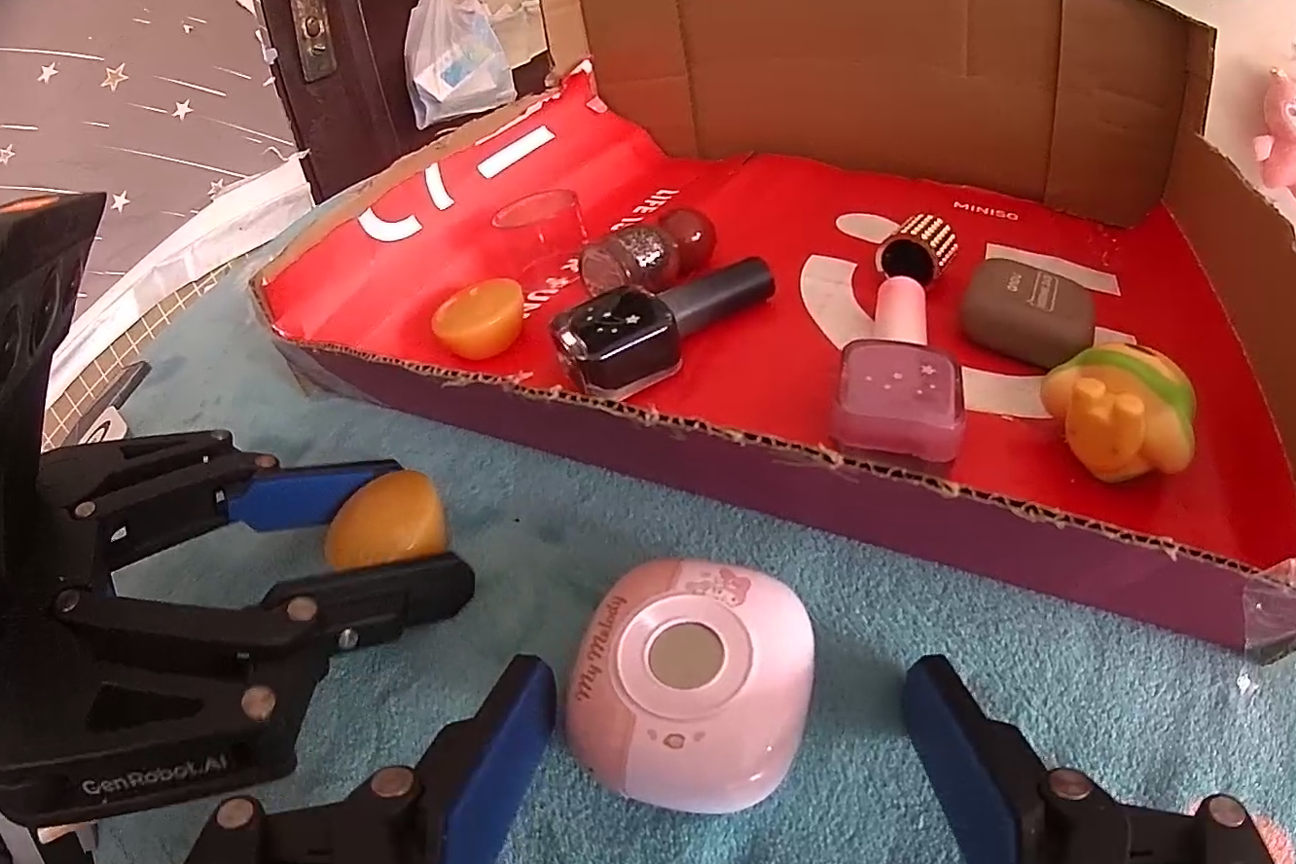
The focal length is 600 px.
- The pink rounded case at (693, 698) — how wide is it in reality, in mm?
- About 44 mm
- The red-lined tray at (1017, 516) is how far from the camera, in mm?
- About 96 mm
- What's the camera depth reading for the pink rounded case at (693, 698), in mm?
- About 99 mm
